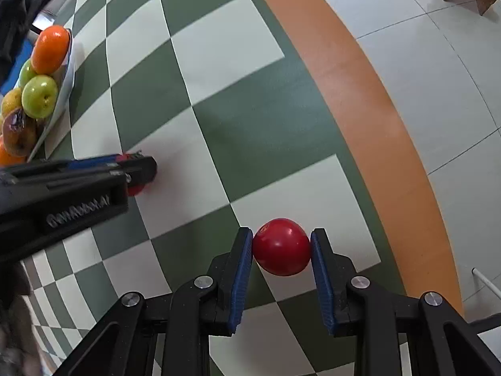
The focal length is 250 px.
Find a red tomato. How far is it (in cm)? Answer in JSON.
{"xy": [281, 247], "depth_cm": 12.0}
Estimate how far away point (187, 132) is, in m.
0.175
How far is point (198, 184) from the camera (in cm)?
17.2
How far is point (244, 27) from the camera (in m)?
0.168
